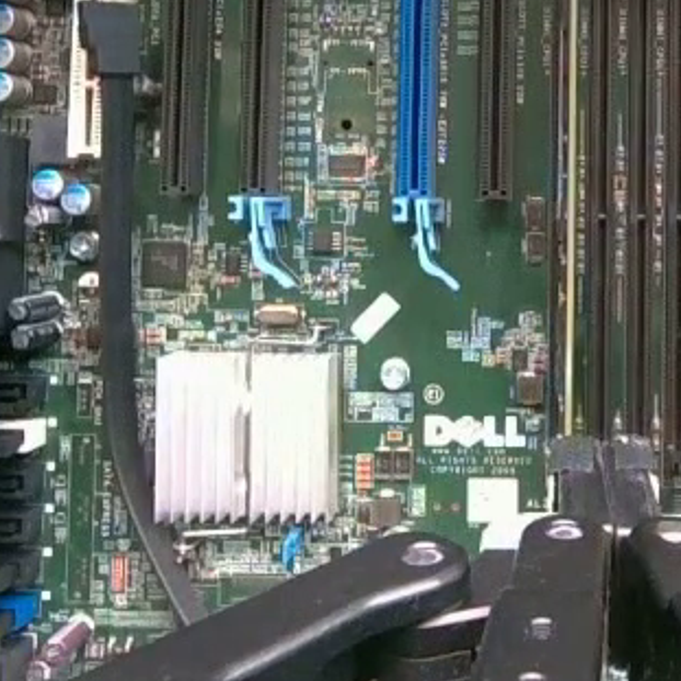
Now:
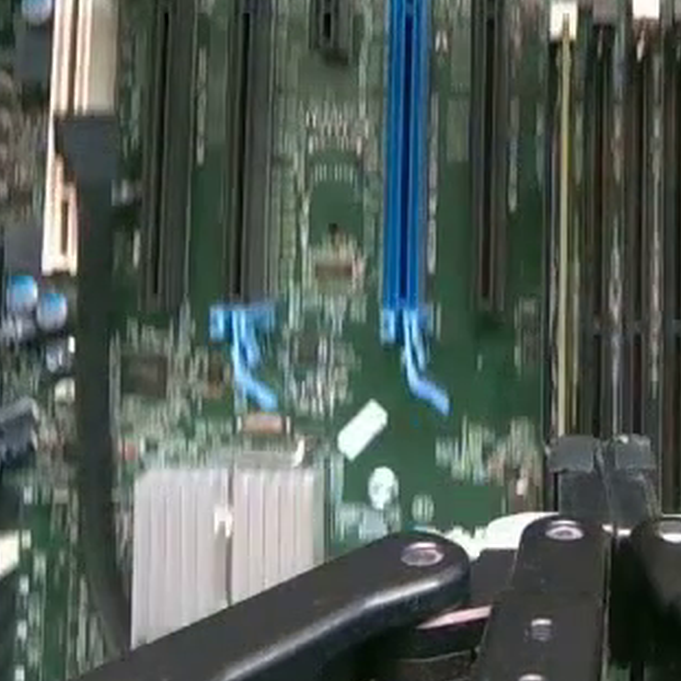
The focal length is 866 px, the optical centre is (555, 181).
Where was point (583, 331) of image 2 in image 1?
[589, 223]
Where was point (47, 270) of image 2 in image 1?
[71, 157]
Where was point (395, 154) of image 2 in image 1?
[406, 49]
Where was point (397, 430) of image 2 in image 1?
[409, 317]
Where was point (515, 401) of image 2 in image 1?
[523, 292]
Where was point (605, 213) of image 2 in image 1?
[610, 108]
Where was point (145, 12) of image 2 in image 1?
out of view
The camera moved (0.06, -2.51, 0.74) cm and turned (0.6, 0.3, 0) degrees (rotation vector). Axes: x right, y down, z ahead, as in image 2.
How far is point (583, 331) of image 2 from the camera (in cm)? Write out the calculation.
Same point in image 1: (589, 223)
Lens distortion: small
With the camera's turn undone = (589, 223) rotated by (-0.6, -0.3, 0) degrees = (584, 232)
Disparity in y = 232 − 331 = -99 px
Pixels from centre = 232 − 181 = 51 px
Depth = (focal length × move down − pixels from centre × move ahead) / disparity = (866 × (-2.51) − 51 × 0.74) / (-99) = (-2173.66 − 37.74) / (-99) = -2211.4 / (-99) = 22.3 cm
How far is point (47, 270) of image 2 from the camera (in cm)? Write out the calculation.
Same point in image 1: (71, 157)
Lens distortion: too large to triangulate
Depth by eye ≈ 20.7 cm
